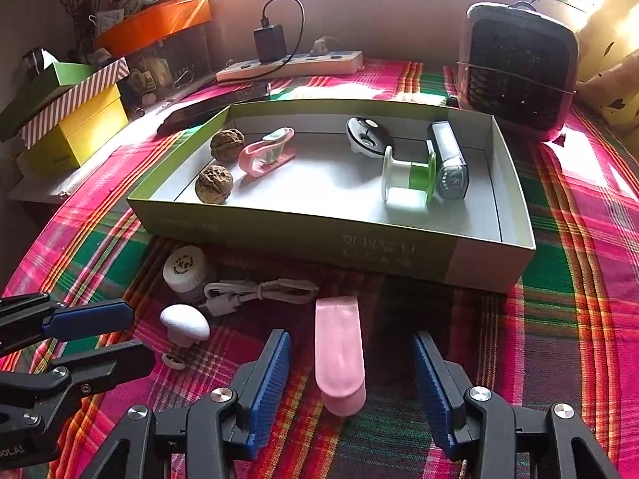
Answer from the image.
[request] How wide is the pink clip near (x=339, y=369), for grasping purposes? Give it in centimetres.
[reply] 1.7 cm
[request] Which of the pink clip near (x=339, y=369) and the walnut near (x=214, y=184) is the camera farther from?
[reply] the walnut
